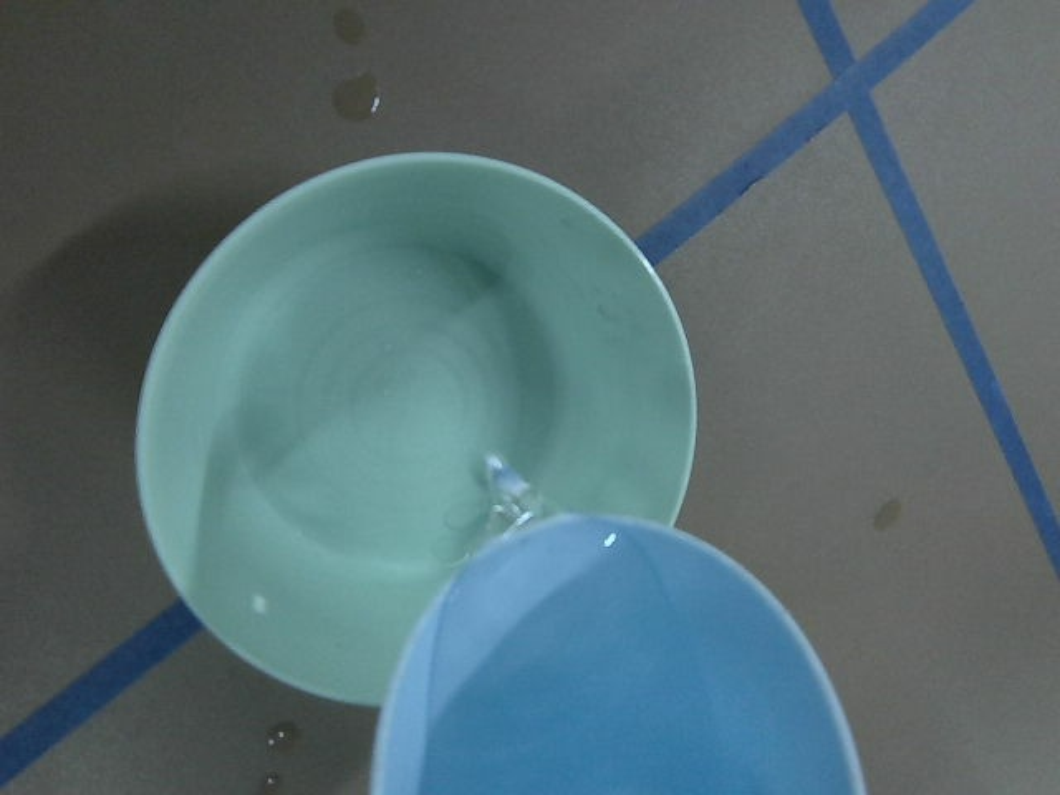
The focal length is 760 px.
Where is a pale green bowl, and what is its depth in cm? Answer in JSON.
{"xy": [414, 315], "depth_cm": 19.3}
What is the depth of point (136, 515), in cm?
18.4
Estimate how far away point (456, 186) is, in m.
0.159
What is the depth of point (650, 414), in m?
0.187
